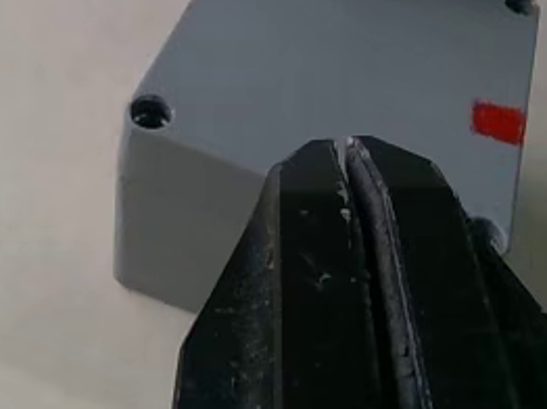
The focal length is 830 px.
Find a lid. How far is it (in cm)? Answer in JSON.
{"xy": [368, 30], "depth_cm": 17.0}
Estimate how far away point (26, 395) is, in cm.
16.3
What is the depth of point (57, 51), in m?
0.226
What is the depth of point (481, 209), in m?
0.146
